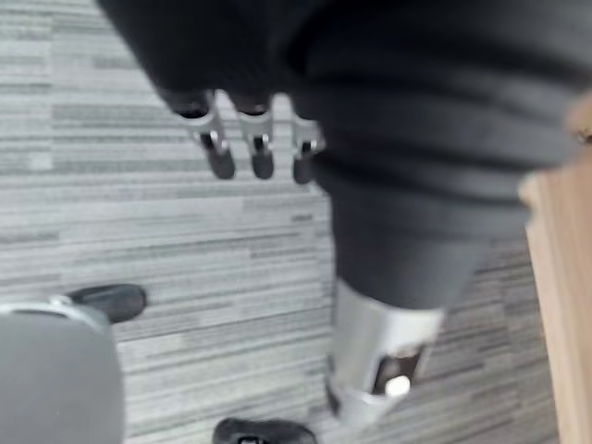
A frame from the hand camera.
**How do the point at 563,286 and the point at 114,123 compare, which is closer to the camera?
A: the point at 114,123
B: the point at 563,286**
A

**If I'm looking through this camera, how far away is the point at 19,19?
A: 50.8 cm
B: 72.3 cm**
A

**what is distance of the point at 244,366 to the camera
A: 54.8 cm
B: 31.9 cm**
A

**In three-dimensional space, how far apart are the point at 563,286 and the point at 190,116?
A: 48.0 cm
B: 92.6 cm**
B

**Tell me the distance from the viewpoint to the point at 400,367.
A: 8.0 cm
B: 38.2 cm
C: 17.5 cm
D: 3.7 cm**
A

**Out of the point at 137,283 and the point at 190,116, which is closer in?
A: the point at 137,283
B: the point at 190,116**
B

